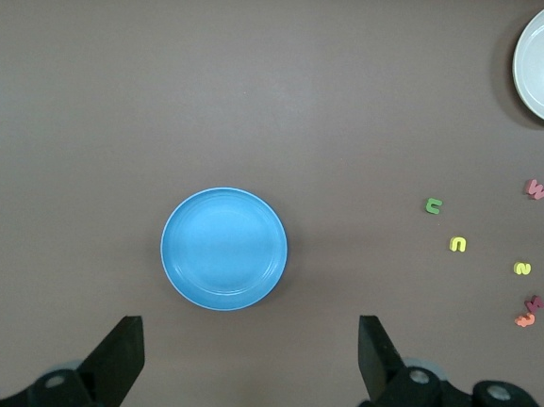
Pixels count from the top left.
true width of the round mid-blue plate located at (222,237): 8 inches
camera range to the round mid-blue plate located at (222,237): 23 inches
